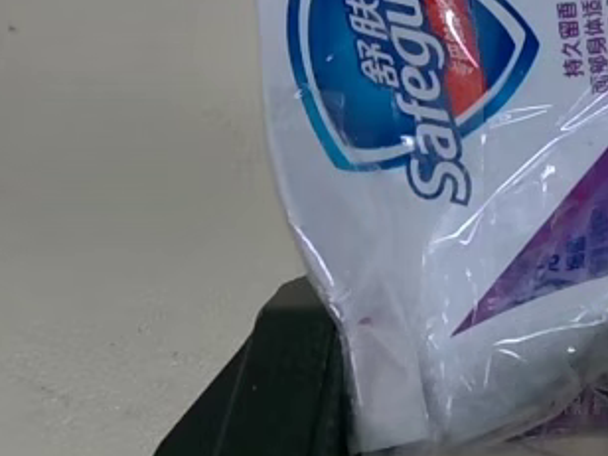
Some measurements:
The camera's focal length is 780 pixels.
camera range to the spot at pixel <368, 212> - 8.2 centimetres
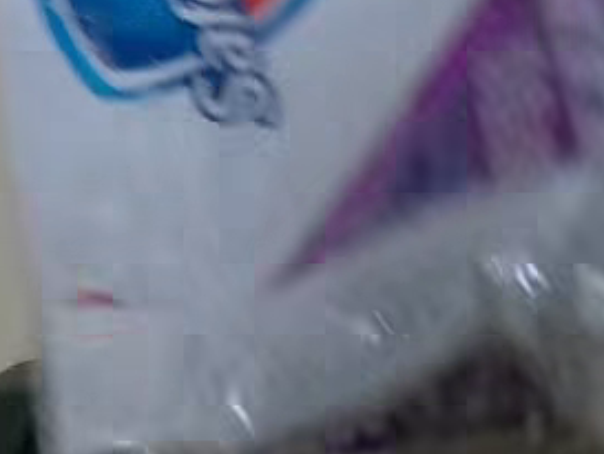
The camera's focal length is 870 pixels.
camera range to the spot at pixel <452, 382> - 7.2 centimetres
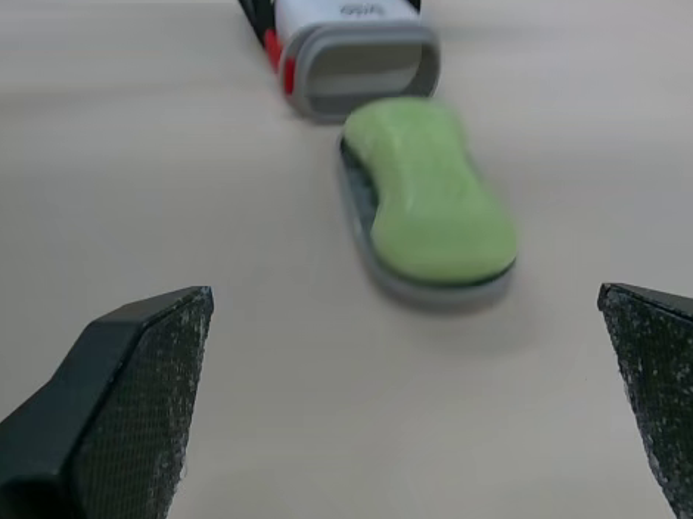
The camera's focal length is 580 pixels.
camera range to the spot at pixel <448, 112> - 22.4 centimetres
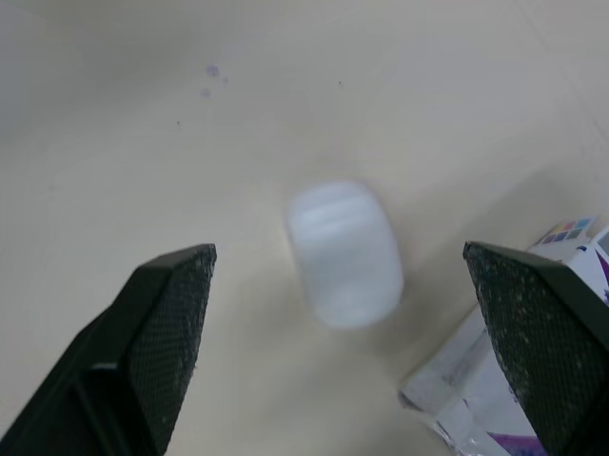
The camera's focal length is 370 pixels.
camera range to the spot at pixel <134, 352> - 5.9 centimetres
